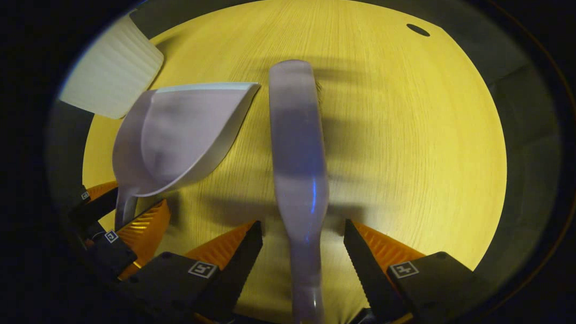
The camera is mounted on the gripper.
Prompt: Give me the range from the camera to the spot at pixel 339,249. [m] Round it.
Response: 0.13 m

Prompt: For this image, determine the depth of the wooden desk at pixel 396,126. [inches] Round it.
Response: 5 in

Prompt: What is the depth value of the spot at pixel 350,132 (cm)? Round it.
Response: 14 cm

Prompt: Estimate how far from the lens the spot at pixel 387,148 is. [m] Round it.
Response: 0.14 m

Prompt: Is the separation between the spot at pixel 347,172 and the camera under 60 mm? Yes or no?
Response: No

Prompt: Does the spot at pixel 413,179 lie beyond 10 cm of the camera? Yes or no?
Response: Yes

